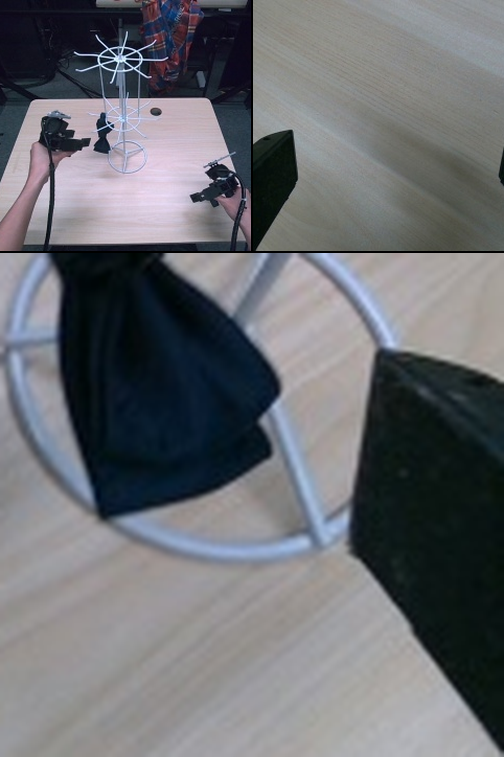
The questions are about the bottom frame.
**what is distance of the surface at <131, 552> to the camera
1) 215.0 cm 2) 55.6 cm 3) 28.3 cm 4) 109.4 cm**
3) 28.3 cm

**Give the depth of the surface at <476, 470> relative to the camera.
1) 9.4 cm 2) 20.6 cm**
1) 9.4 cm

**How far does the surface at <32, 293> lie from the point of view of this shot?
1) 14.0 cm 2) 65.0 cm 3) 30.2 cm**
3) 30.2 cm

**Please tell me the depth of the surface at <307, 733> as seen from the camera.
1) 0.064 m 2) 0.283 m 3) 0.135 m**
2) 0.283 m

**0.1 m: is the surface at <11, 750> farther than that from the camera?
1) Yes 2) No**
1) Yes

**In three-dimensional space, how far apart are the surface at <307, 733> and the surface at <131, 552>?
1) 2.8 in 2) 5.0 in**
1) 2.8 in

